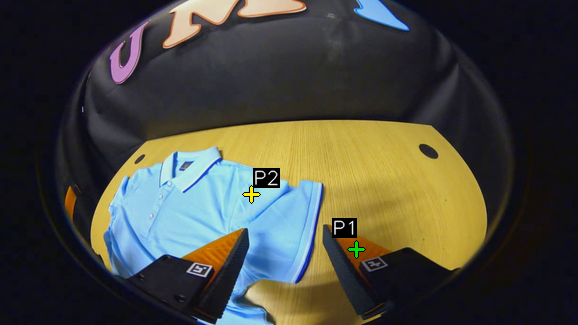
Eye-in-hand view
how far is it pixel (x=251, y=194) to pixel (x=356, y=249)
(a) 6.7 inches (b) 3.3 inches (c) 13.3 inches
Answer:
(a) 6.7 inches
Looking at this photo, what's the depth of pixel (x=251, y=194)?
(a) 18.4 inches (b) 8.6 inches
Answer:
(b) 8.6 inches
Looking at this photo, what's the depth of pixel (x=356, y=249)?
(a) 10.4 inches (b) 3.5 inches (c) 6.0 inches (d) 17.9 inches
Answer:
(b) 3.5 inches
